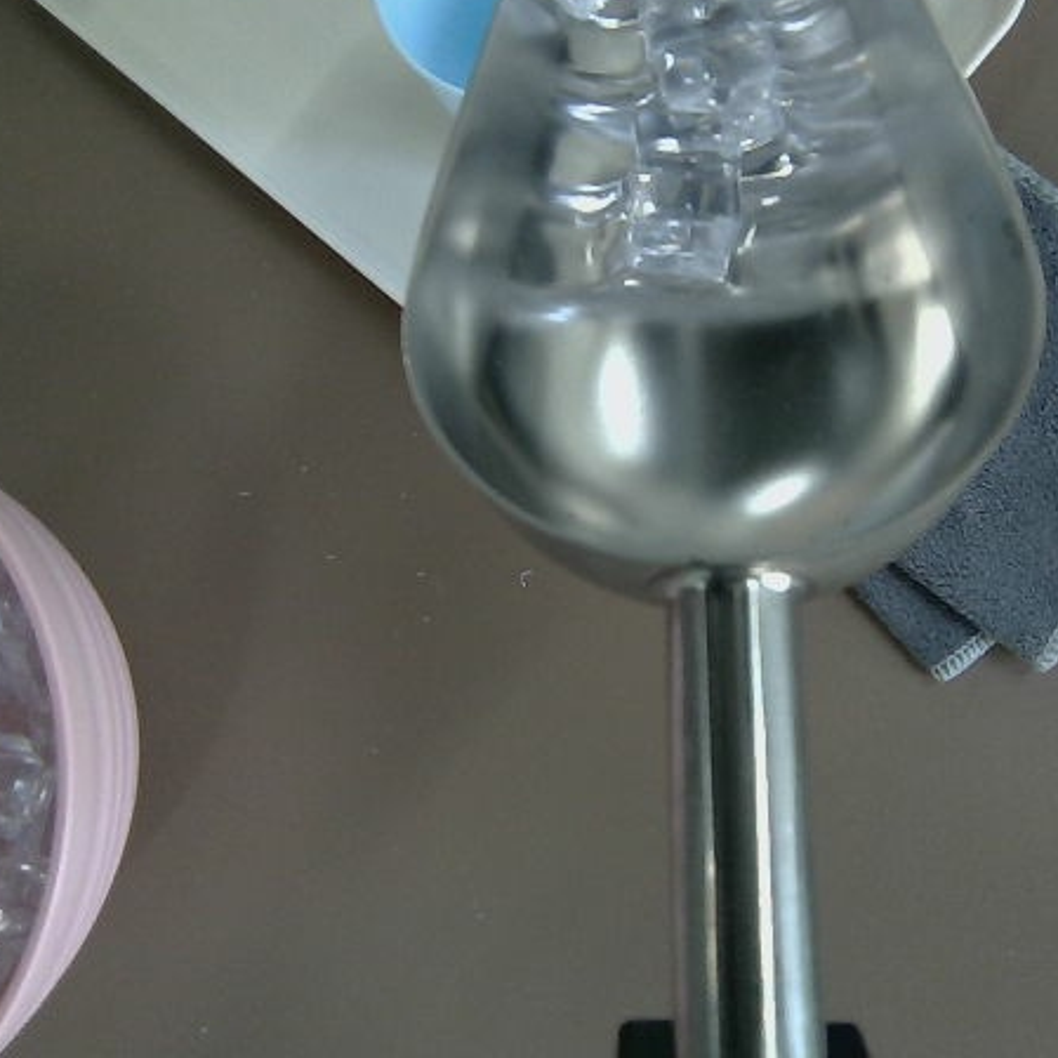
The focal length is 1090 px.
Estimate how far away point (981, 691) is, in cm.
32.7
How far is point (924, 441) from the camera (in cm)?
12.2
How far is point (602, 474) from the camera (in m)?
0.120
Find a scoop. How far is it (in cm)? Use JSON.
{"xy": [729, 439], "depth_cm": 11.8}
